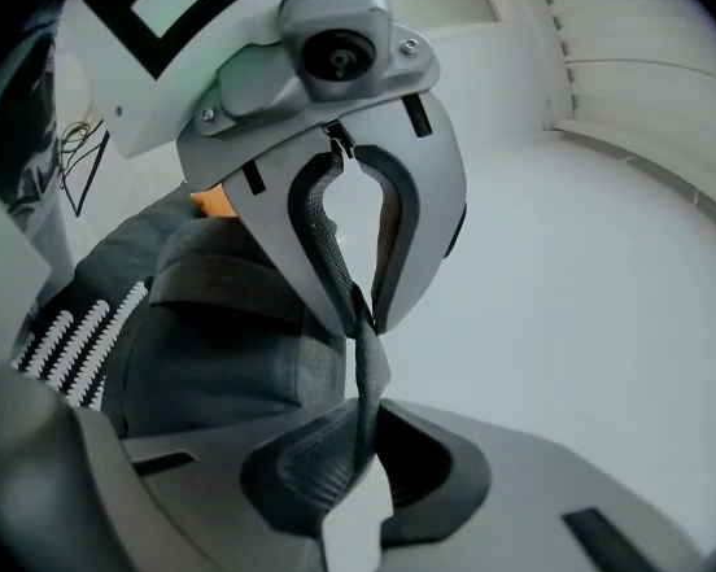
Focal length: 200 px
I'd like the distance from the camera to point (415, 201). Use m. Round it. 0.08 m.
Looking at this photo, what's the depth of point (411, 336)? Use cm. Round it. 52 cm.
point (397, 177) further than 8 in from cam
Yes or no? No.
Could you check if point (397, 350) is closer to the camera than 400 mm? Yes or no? No.
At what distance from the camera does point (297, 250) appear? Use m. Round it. 0.10 m.
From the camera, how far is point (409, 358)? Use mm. 480 mm.
